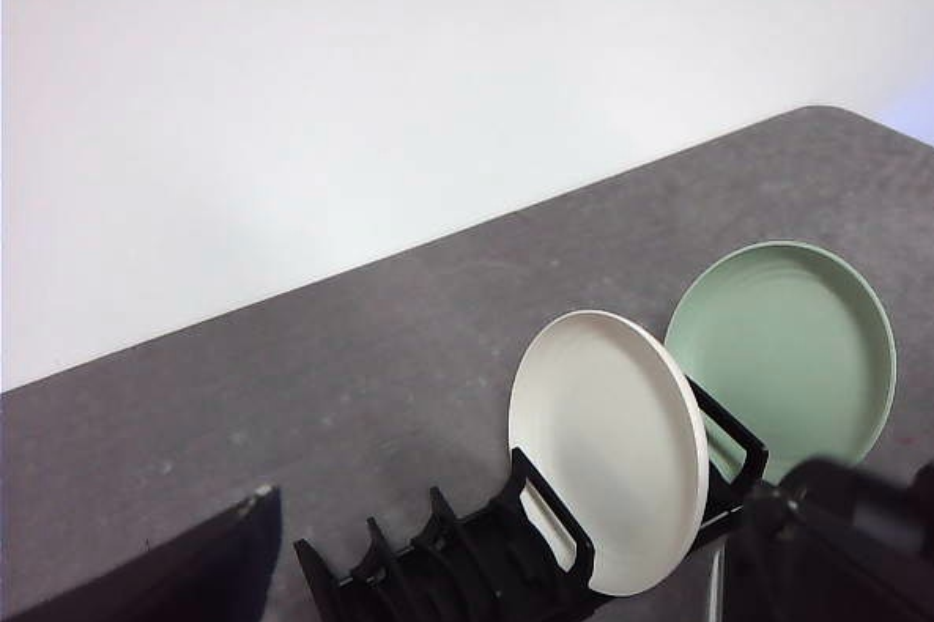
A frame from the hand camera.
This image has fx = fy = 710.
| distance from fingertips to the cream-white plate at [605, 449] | 16 in |
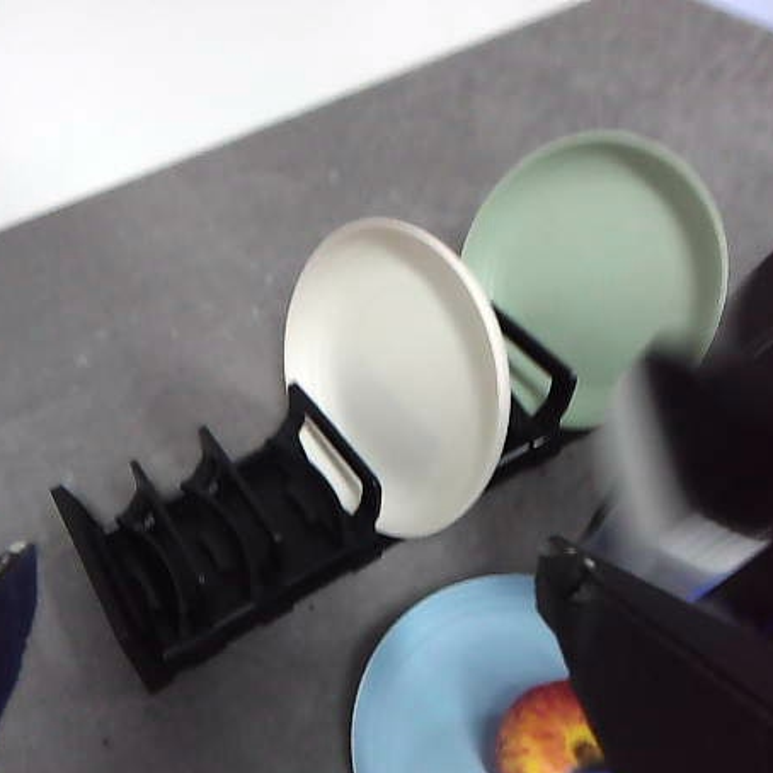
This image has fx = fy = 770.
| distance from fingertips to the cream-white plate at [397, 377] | 15 in |
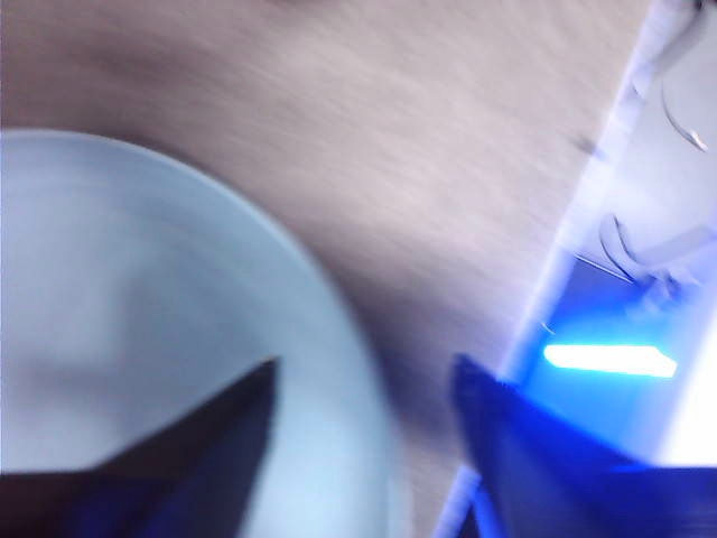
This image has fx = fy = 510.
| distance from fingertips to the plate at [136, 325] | 3 in |
